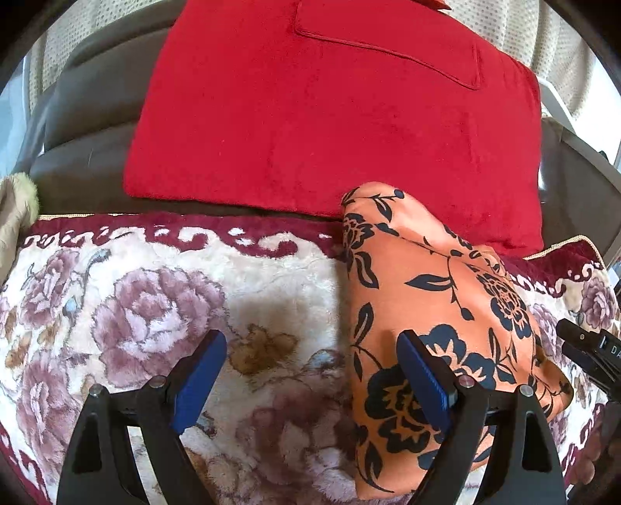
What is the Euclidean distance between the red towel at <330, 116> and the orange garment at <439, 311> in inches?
11.7

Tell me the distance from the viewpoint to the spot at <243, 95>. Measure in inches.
10.6

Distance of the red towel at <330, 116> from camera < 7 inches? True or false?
false

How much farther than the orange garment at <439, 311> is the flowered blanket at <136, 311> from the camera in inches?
1.5

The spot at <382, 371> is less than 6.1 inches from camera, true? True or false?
true

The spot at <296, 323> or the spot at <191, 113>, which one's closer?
spot at <296, 323>

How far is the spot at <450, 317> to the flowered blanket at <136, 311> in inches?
9.4

